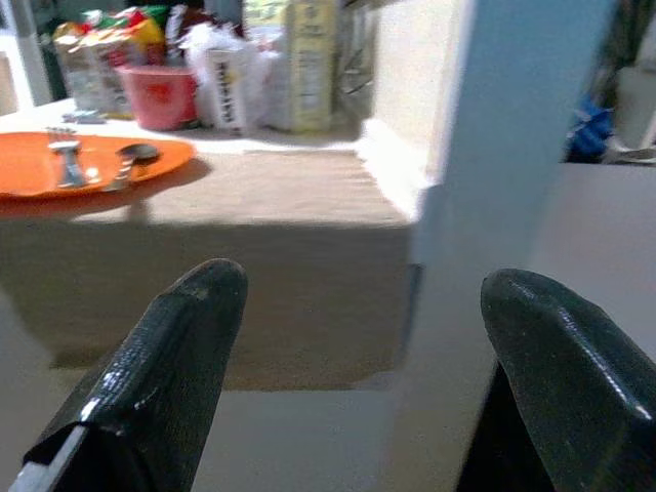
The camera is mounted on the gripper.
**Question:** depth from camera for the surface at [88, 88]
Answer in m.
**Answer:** Approx. 0.673 m.

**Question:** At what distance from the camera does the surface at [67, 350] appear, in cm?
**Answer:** Approx. 38.5 cm.

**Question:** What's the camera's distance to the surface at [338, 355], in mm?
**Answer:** Approx. 406 mm.

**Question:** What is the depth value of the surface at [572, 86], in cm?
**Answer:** Approx. 29.1 cm.

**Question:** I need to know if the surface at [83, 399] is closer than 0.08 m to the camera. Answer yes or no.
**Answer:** Yes.

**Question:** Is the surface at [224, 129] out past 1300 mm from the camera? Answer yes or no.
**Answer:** No.

